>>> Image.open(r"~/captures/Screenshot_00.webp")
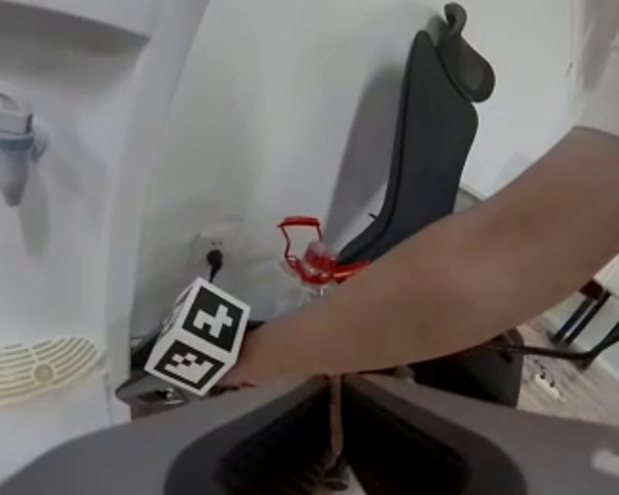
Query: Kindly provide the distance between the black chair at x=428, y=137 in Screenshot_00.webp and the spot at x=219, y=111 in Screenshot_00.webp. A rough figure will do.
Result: about 475 mm
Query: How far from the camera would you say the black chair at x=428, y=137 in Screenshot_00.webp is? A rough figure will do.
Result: about 630 mm
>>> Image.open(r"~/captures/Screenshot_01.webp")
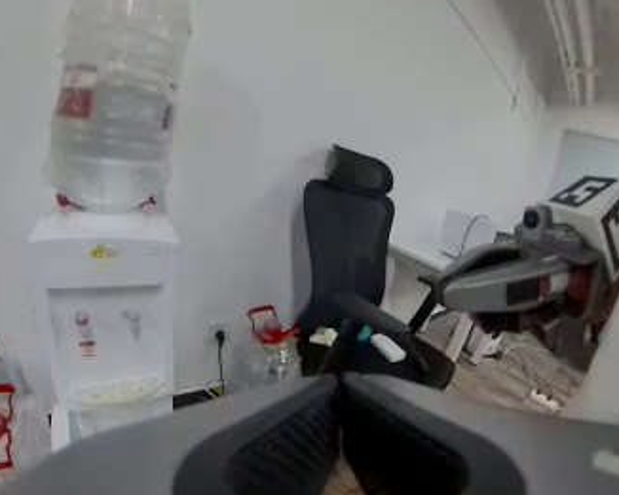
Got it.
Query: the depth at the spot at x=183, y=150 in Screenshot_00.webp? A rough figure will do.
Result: about 469 mm
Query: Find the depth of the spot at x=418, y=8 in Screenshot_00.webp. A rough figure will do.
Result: about 542 mm
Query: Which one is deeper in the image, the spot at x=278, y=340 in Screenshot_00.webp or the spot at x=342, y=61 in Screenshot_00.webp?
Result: the spot at x=342, y=61 in Screenshot_00.webp
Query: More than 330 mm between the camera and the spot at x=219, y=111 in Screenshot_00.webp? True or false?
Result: true
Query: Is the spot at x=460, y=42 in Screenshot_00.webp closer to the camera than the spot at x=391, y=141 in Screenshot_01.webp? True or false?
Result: true
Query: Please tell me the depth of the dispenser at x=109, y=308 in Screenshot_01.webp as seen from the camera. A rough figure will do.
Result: about 554 mm
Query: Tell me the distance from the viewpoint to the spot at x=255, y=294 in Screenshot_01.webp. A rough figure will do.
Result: about 1115 mm
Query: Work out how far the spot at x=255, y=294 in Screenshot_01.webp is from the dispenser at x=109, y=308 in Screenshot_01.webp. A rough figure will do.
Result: about 606 mm
